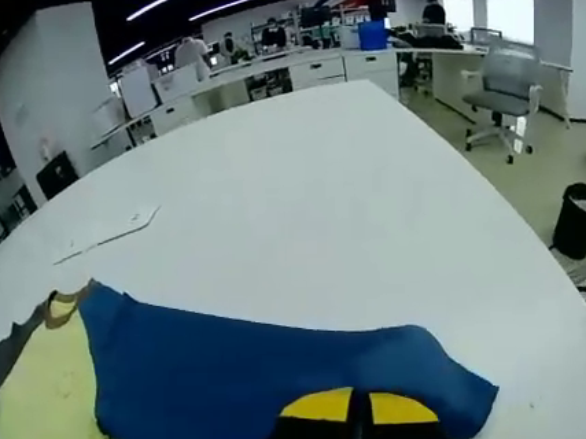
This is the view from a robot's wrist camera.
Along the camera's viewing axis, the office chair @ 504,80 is 167.2 cm out.
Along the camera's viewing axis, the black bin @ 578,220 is 84.4 cm out.
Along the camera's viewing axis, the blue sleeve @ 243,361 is 19.0 cm out.
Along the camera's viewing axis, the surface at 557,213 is 117.2 cm out.
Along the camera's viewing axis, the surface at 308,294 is 23.3 cm out.
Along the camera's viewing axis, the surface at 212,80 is 250.1 cm out.
